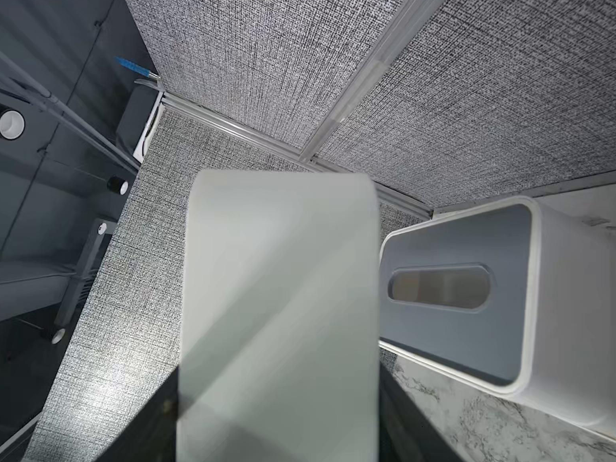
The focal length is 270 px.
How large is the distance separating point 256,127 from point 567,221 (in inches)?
31.00

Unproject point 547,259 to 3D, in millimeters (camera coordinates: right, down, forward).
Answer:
(144, 16, 179)

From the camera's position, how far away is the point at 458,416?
2.101 ft

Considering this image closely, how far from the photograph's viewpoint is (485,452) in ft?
1.862

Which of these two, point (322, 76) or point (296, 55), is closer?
point (296, 55)

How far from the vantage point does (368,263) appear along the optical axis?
0.081 m

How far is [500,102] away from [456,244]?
0.359m

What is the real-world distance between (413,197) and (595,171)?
42.2 cm

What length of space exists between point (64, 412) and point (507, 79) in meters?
1.237

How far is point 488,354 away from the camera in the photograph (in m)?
0.187

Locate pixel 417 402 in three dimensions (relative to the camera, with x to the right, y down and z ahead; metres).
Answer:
(0.288, 0.427, 0.756)

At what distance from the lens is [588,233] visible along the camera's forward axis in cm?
19.8

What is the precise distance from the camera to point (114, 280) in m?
0.755

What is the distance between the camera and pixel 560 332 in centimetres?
17.3

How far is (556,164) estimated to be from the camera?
565mm

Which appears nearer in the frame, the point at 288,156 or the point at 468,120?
the point at 468,120

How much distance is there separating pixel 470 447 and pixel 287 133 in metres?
0.825

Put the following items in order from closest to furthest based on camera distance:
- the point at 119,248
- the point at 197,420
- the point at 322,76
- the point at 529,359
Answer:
the point at 197,420, the point at 529,359, the point at 322,76, the point at 119,248

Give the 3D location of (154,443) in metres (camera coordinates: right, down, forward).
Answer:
(-0.038, 0.049, 0.063)

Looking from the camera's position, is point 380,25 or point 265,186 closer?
point 265,186

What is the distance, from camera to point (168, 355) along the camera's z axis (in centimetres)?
77.3

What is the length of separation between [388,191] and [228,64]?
612 millimetres

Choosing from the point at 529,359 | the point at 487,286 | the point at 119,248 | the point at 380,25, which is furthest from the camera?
the point at 119,248
